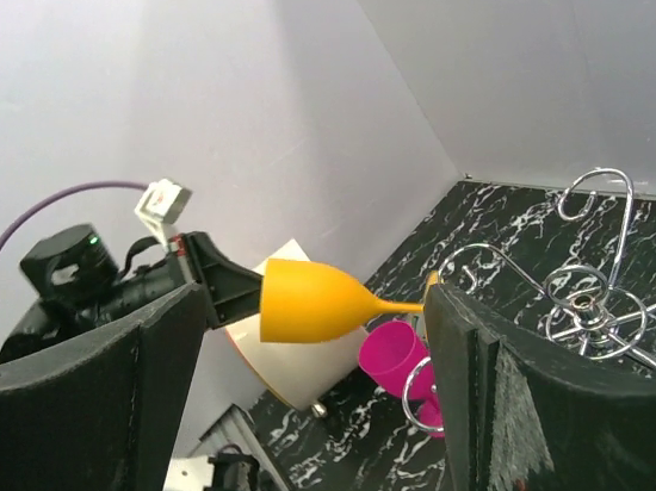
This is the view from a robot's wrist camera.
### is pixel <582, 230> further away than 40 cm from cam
yes

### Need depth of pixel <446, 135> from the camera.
105.6 cm

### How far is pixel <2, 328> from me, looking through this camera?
77.1 cm

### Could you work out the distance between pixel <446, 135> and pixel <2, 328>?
93.1 cm

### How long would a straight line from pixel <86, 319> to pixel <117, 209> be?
40.1 cm

